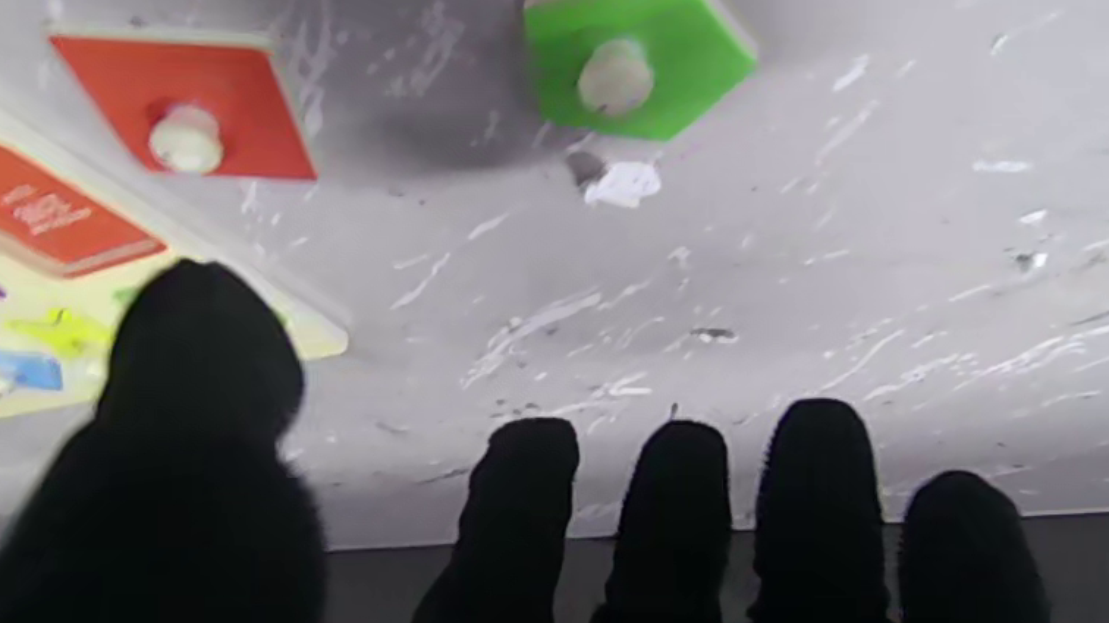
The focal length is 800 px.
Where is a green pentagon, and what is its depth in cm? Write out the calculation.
Pixel: (635, 52)
Endpoints: (535, 86), (736, 24)
Size in pixels = √((736 - 535)² + (86 - 24)²) = 210 px
Actual size ≈ 3.9 cm
Distance = focal length · actual size / size in pixels = 800 · 3.9 / 210 = 14.9 cm
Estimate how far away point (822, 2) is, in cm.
13.9
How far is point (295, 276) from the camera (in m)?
0.236
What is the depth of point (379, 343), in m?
0.274
